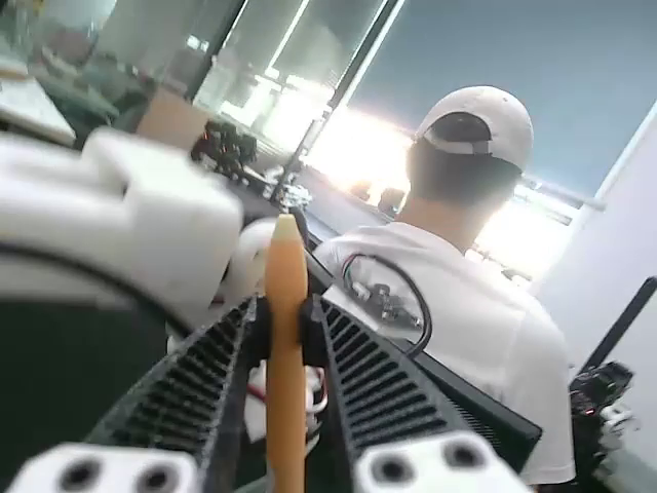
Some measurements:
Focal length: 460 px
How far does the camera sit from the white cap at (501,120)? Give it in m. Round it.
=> 0.6m.
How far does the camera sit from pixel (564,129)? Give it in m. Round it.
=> 2.0m.
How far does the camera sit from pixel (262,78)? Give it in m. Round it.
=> 3.0m.
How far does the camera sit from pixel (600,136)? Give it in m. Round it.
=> 1.9m.
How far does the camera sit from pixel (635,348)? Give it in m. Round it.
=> 1.6m.
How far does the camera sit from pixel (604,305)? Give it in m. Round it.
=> 1.8m.
